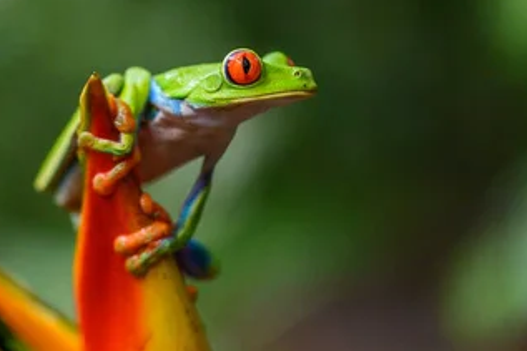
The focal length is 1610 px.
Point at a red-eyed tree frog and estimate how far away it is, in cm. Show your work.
Pixel: (172, 142)
Endpoints: (75, 222), (285, 55)
Apparent size = sqrt((285 - 75)^2 + (222 - 55)^2) = 268 px
True size ≈ 4.0 cm
Depth = focal length * true size / apparent size = 1610 * 4.0 / 268 = 24.0 cm
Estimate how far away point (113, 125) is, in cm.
23.5
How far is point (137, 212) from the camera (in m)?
0.237
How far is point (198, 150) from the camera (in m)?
0.250
